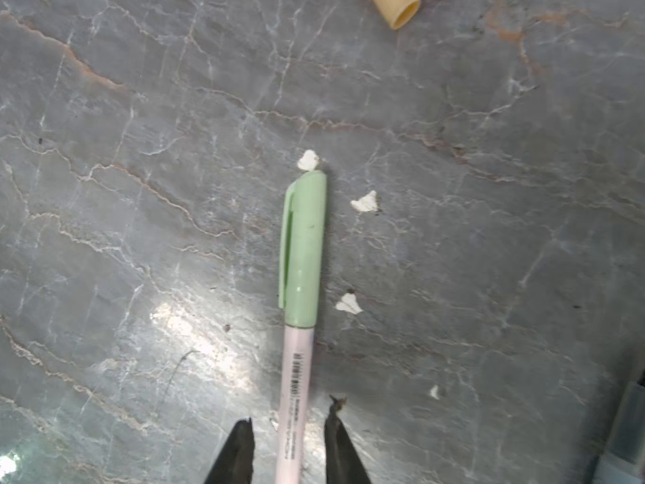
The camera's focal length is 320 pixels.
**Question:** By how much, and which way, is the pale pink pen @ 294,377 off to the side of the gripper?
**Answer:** 0.005 m to the right

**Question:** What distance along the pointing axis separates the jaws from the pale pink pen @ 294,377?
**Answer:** 0.033 m

